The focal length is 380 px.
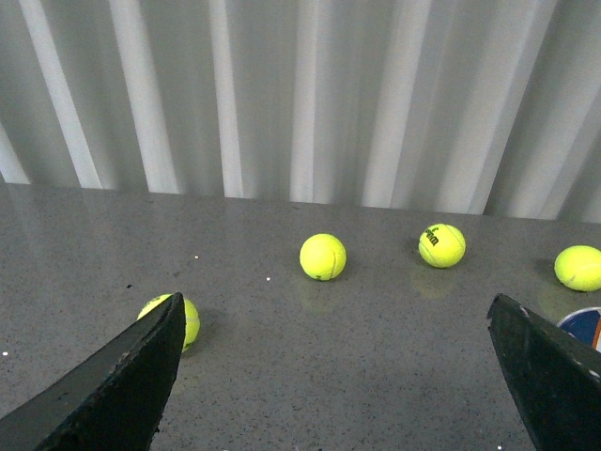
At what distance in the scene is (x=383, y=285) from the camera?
55.4 centimetres

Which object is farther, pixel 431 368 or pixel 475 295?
pixel 475 295

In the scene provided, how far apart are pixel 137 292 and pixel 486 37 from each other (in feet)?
2.188

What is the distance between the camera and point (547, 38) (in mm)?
611

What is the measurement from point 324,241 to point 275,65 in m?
0.335

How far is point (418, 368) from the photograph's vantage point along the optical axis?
0.426 m

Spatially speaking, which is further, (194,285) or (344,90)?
(344,90)

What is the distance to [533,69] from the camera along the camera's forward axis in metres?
0.630

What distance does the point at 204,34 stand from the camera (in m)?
0.622

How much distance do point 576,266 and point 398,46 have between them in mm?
434

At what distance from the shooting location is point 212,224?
2.212 ft

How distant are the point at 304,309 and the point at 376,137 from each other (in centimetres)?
36.3

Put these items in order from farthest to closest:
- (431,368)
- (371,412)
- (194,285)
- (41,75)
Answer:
1. (41,75)
2. (194,285)
3. (431,368)
4. (371,412)

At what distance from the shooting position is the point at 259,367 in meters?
0.416

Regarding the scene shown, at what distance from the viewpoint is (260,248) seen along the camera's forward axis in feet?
2.016

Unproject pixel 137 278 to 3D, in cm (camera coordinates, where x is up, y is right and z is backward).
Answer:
(-6.8, -23.2, -53.4)

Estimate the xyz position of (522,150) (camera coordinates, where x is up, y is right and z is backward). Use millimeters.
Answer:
(153, 426, -712)

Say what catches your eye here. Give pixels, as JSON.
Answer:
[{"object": "can", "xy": [584, 325]}]
